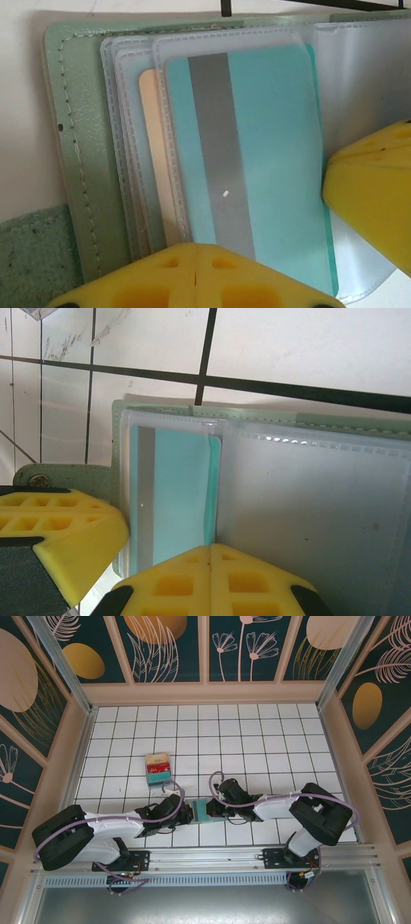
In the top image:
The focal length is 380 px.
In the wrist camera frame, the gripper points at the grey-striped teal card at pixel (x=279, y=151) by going up.
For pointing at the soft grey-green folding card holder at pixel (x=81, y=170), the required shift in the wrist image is up.
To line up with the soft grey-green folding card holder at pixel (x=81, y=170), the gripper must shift left.
